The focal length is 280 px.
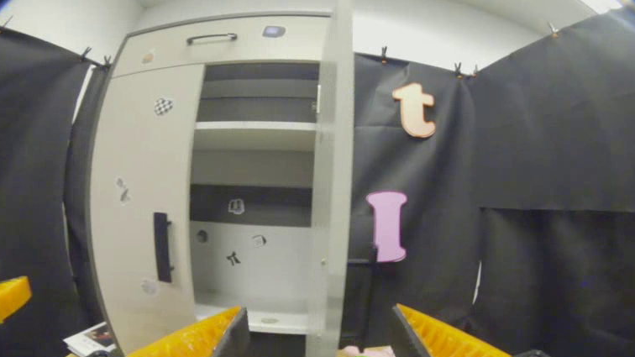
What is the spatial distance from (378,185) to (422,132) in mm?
333

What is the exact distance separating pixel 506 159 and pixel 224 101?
1069 mm

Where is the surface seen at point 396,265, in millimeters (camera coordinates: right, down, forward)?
(331, 400, 1024)

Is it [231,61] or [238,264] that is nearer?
[231,61]

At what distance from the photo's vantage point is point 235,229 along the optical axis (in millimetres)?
789

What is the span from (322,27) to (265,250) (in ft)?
2.34

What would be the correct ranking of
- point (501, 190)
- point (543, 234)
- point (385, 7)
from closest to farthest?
point (543, 234)
point (501, 190)
point (385, 7)

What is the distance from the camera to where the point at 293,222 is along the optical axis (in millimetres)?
797

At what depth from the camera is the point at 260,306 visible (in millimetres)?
644

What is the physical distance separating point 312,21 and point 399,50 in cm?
88.1

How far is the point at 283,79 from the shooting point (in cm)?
60.4

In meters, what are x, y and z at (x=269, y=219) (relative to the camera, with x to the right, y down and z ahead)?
(-0.147, 0.140, 0.796)

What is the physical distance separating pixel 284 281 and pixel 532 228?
939 mm

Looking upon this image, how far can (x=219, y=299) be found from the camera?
2.254ft

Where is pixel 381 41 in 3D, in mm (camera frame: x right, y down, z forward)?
(324, -810, 1196)

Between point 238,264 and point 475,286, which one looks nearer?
point 238,264

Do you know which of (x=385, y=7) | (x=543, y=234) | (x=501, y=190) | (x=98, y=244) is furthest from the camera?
(x=385, y=7)

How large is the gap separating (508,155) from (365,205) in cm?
64.7

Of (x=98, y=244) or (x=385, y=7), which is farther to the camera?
(x=385, y=7)

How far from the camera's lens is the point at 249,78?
1.934 feet

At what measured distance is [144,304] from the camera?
0.42 meters

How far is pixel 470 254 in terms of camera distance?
1.02m

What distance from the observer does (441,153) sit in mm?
1077
